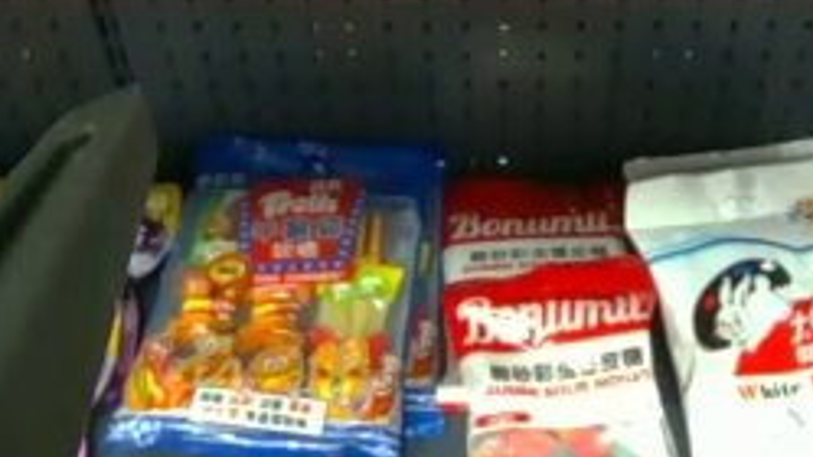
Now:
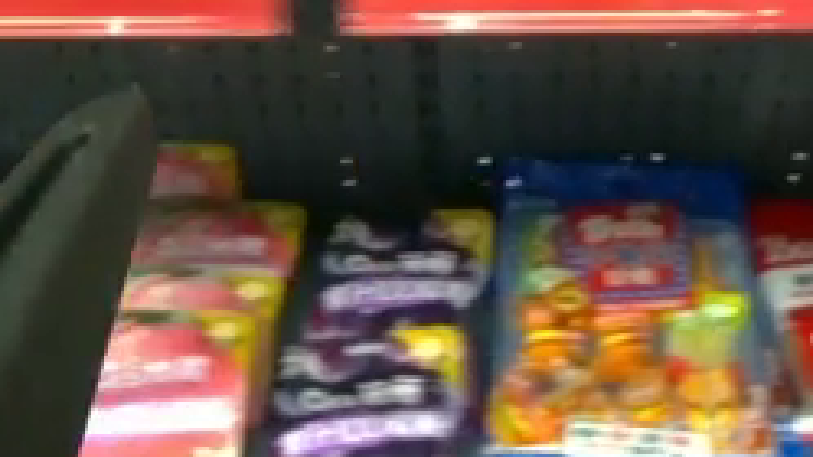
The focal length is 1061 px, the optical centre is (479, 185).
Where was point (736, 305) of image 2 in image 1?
[393, 278]
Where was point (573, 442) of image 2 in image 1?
[197, 406]
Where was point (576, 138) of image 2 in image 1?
[276, 117]
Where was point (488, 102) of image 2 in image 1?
[182, 81]
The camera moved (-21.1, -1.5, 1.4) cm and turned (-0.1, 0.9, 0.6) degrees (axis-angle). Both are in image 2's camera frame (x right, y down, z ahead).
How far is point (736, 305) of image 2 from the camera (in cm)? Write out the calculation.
Same point in image 1: (393, 278)
Lens distortion: small
With the camera's turn undone = (393, 278) rotated by (0.1, -0.9, -0.6) degrees = (377, 277)
Shift in x = 377 - 736 = -359 px
Pixels from centre = 377 - 479 = -102 px
Depth = (focal length × move right - pixels from centre × move ahead) / shift = (1061 × (-21.1) - (-102) × 1.4) / (-359) = (-22387.1 - (-142.8)) / (-359) = -22244.3 / (-359) = 62.0 cm
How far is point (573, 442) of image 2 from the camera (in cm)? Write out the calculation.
Same point in image 1: (197, 406)
Lens distortion: small
With the camera's turn undone = (197, 406) rotated by (0.1, -0.9, -0.6) degrees = (182, 408)
Shift in x = 182 - 573 = -391 px
Pixels from centre = 182 - 479 = -297 px
Depth = (focal length × move right - pixels from centre × move ahead) / shift = (1061 × (-21.1) - (-297) × 1.4) / (-391) = (-22387.1 - (-415.8)) / (-391) = -21971.3 / (-391) = 56.2 cm
